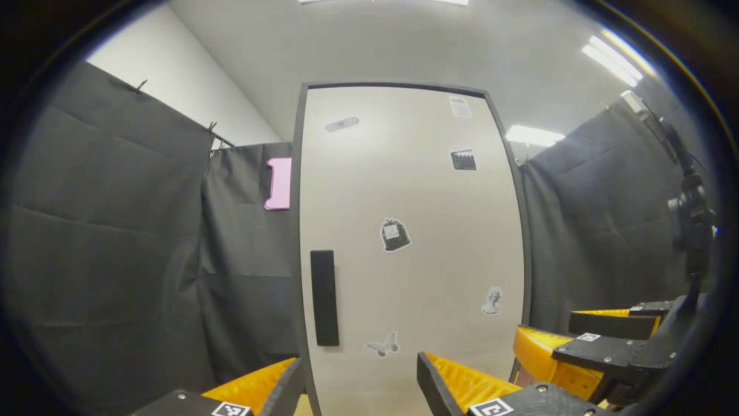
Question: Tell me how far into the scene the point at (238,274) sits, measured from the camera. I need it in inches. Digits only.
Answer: 36.5

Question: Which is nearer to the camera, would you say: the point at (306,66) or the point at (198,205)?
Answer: point at (198,205)

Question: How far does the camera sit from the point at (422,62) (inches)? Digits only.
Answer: 72.9

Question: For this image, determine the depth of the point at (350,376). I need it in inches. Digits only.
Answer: 7.3

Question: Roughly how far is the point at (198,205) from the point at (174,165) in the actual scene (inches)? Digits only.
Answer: 11.0

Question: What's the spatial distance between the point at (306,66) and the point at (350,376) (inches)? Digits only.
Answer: 101.2

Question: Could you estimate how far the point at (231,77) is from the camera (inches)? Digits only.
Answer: 73.5

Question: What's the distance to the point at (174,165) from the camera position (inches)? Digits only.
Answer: 33.7

